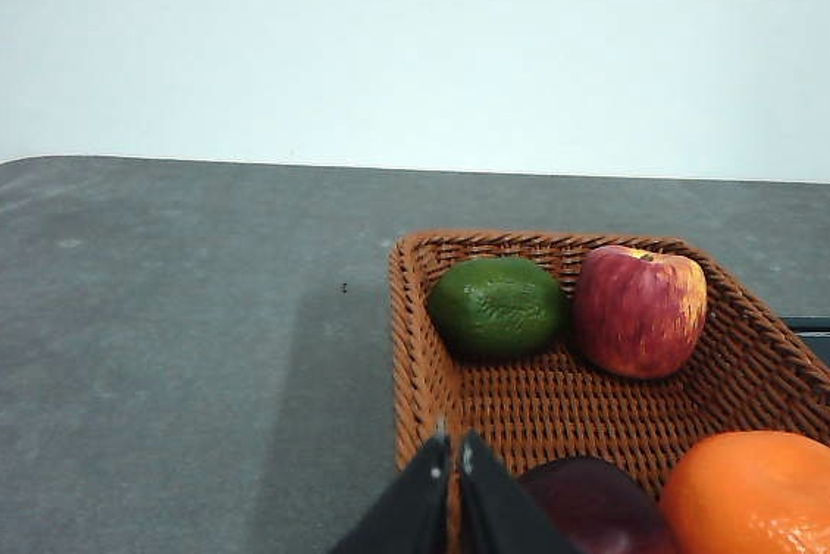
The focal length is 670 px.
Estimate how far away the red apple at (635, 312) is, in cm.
34.5
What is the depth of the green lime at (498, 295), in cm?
37.5
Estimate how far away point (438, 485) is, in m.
0.103
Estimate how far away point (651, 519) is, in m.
0.212
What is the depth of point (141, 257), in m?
0.492
